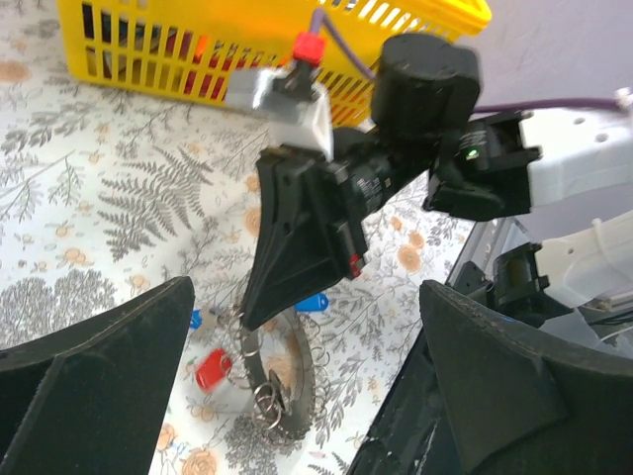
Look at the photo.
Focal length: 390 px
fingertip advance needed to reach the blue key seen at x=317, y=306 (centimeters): 13.1
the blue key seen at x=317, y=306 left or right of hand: right
